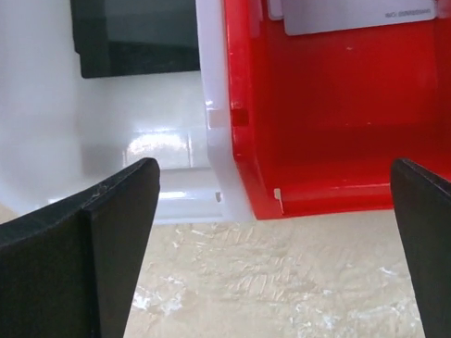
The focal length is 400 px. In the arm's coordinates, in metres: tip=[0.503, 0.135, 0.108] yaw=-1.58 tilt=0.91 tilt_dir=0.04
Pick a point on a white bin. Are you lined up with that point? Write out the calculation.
White bin: pixel (56, 127)
Where the gripper would land, going straight down: (284, 152)
Offset right in the picture: about -0.126 m
Offset up in the picture: about 0.015 m
Picture right, in the arm's axes = (cos(yaw), sin(yaw)) = (cos(-1.58), sin(-1.58)) = (-0.009, -1.000)
Picture up, in the arm's axes = (-sin(yaw), cos(yaw)) = (1.000, -0.009)
Move = offset right * picture right + offset up * picture up = -0.126 * (-0.009, -1.000) + 0.015 * (1.000, -0.009) = (0.016, 0.126) m
Goal = tip + move = (0.503, 0.135) + (0.016, 0.126) = (0.519, 0.261) m
Distance to move = sqrt(0.016^2 + 0.126^2) = 0.127 m
Lined up (within 0.02 m)? 0.127 >= 0.02, so no
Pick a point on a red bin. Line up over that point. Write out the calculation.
Red bin: pixel (356, 98)
Where the gripper would land, going straight down: (284, 152)
Offset right in the picture: about 0.042 m
Offset up in the picture: about 0.031 m
Picture right, in the arm's axes = (cos(yaw), sin(yaw)) = (cos(-1.58), sin(-1.58)) = (-0.009, -1.000)
Picture up, in the arm's axes = (-sin(yaw), cos(yaw)) = (1.000, -0.009)
Move = offset right * picture right + offset up * picture up = 0.042 * (-0.009, -1.000) + 0.031 * (1.000, -0.009) = (0.031, -0.042) m
Goal = tip + move = (0.503, 0.135) + (0.031, -0.042) = (0.534, 0.093) m
Distance to move = sqrt(0.031^2 + (-0.042)^2) = 0.052 m
Lined up before the move (within 0.02 m)? 0.052 >= 0.02, so no
